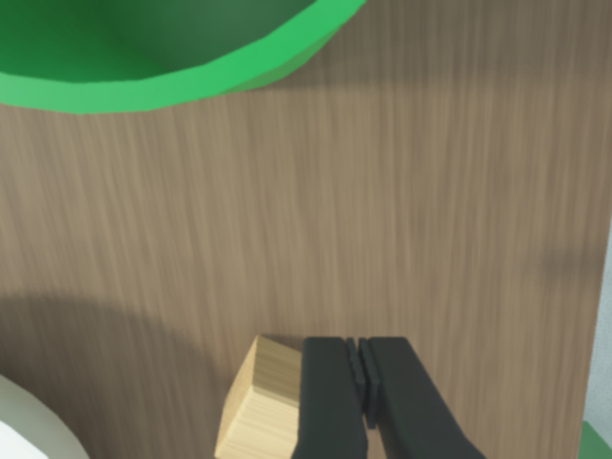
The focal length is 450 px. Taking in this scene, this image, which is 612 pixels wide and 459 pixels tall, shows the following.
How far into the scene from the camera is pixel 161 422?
7.09 inches

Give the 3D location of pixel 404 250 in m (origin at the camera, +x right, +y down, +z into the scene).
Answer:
(0.035, 0.007, 0.160)

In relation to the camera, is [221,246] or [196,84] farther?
[221,246]

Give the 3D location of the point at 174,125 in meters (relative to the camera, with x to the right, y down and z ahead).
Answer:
(-0.043, -0.034, 0.144)

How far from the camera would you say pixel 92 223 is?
0.153 metres

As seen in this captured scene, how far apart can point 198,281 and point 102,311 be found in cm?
3.9

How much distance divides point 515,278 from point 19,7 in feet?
0.542

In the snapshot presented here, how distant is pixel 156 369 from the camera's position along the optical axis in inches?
6.78

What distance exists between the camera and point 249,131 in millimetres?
145

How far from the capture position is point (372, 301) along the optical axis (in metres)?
0.166

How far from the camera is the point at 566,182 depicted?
0.155 m

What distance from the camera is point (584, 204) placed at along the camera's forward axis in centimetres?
15.8

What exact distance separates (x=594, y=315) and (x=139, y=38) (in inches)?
7.28

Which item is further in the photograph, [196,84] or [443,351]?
[443,351]

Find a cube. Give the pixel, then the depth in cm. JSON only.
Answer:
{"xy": [262, 404], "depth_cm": 14.1}

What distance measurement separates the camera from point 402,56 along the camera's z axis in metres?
0.140

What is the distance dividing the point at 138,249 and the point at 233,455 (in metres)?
0.077
